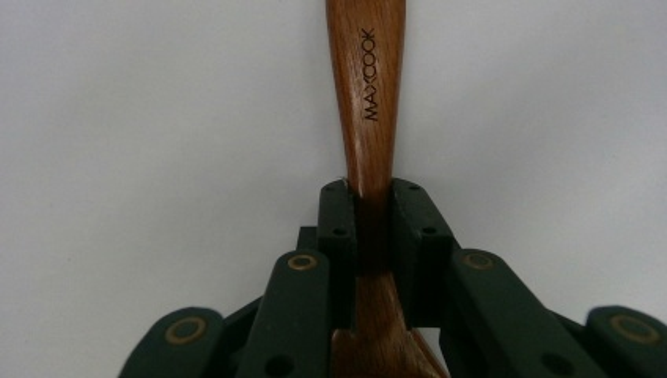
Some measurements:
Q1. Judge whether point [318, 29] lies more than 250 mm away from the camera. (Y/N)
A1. N

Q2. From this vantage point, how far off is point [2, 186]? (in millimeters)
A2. 108 mm

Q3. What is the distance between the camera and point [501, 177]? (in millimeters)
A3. 109 mm

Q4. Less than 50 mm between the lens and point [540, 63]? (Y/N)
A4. N

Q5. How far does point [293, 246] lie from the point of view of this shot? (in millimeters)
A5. 110 mm

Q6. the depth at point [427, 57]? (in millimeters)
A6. 106 mm

